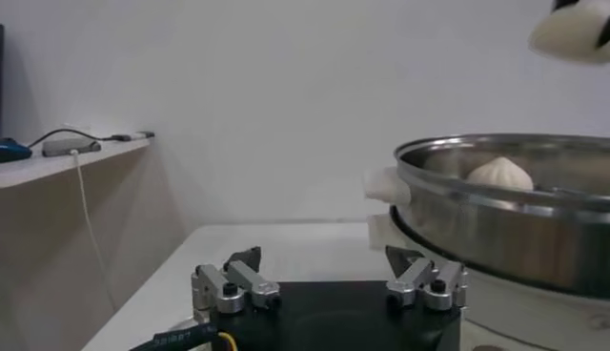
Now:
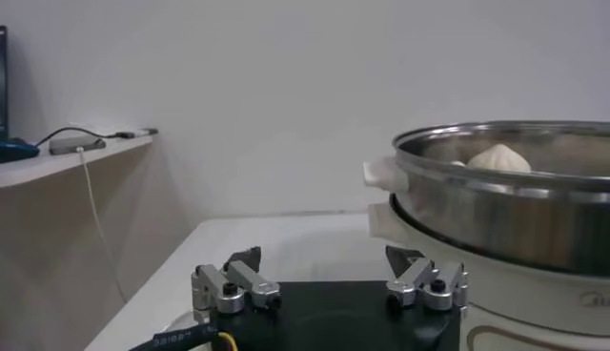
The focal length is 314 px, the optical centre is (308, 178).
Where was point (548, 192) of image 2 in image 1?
[552, 210]
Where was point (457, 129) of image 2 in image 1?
[460, 140]
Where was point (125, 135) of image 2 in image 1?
[121, 138]
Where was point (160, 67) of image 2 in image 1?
[159, 70]
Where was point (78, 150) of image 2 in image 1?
[72, 152]
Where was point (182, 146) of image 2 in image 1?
[179, 150]
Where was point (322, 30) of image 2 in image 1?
[323, 37]
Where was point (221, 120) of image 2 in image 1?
[219, 125]
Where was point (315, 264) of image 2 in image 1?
[312, 274]
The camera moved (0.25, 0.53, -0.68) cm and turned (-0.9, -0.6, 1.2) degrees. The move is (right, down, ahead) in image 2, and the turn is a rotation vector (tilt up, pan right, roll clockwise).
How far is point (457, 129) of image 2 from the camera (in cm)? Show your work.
In image 1: (460, 140)
Lens distortion: small
Without the rotation = (460, 140) rotated by (0.9, 0.6, -1.2) degrees = (464, 132)
Disparity in x = 464 - 457 = 7 px, too small to triangulate
Estimated depth ≈ 44.9 cm
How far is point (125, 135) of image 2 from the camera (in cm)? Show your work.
In image 1: (121, 138)
Lens distortion: small
Without the rotation = (121, 138) rotated by (0.9, 0.6, -1.2) degrees = (124, 137)
Disparity in y = 137 - 135 = 2 px, too small to triangulate
Estimated depth ≈ 65.1 cm
